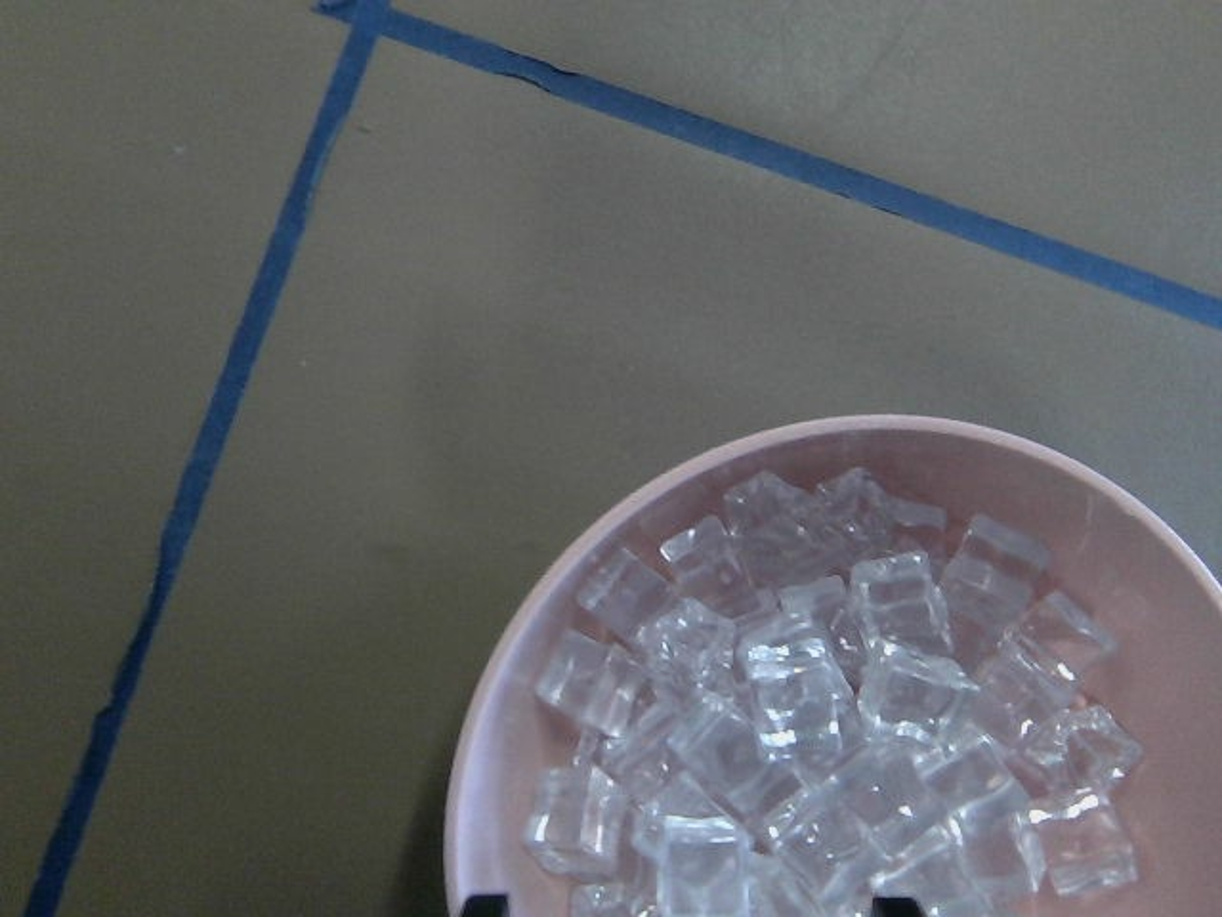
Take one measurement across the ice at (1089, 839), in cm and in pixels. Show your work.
Actual size ≈ 2.4 cm
Edges: (1046, 854), (1124, 829)
Size in the image = sqrt((1124 - 1046)^2 + (854 - 829)^2) = 82 px
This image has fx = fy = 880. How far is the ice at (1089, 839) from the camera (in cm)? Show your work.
Distance = focal length * actual size / size in the image = 880 * 2.4 / 82 = 25.8 cm
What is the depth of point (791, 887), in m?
0.24
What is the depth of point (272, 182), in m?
0.30
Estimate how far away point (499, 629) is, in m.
0.30
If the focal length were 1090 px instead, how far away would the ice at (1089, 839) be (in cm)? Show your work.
Distance = focal length * actual size / size in the image = 1090 * 2.4 / 82 = 31.9 cm
